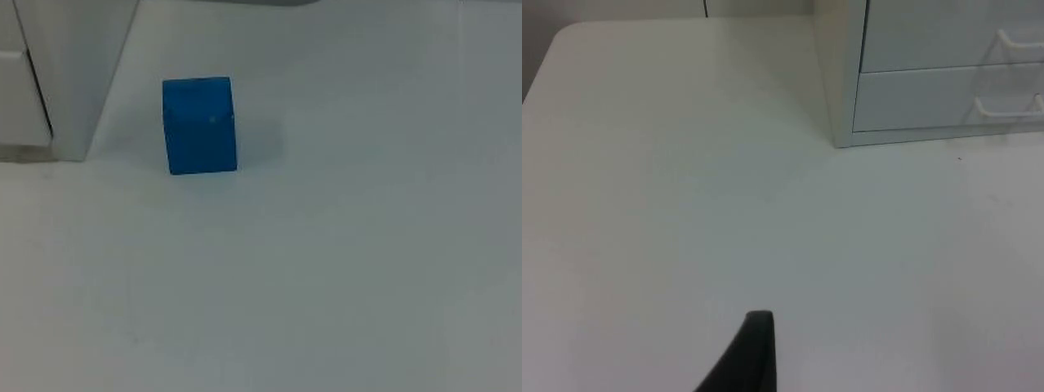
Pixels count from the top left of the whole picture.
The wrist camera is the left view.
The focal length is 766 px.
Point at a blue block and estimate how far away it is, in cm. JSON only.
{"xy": [199, 126], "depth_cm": 52.8}
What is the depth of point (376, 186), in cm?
55.9
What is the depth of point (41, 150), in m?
0.56
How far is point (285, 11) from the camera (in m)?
0.71
